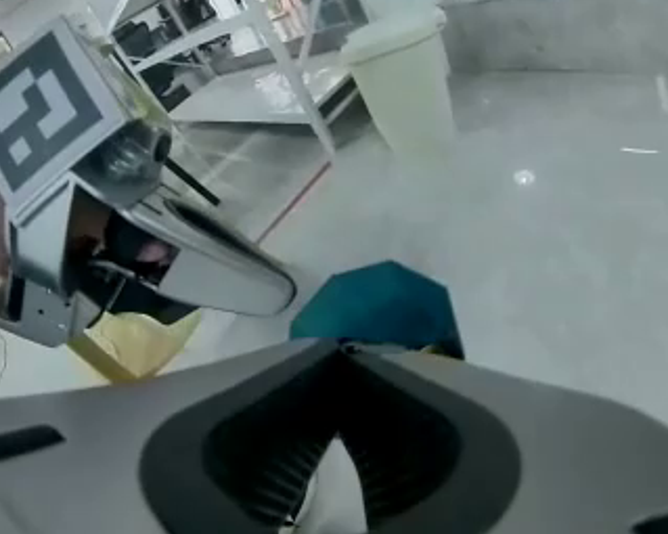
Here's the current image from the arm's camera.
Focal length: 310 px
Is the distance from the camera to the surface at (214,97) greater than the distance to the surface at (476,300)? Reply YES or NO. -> YES.
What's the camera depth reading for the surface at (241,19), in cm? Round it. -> 82 centimetres.
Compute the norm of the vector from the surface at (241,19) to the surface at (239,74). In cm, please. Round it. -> 153 centimetres.
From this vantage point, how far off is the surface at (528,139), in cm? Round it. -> 80 centimetres.
